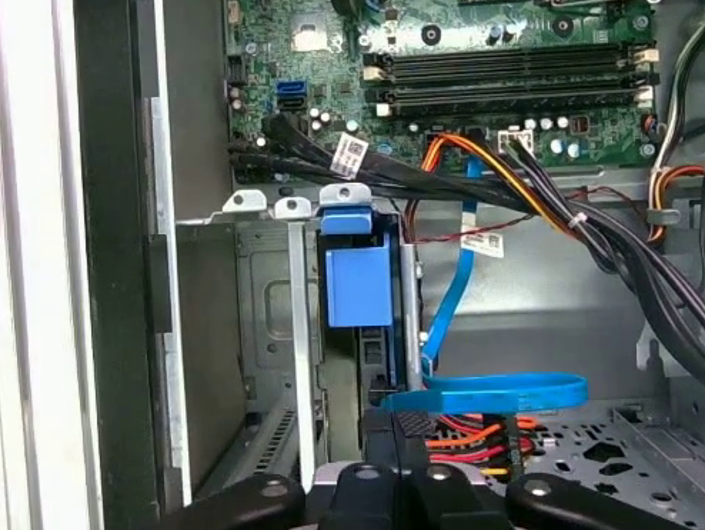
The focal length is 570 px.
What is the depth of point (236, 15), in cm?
33.3
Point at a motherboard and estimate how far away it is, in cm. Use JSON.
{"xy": [398, 15], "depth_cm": 32.9}
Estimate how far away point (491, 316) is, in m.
0.34
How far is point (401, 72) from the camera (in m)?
0.32
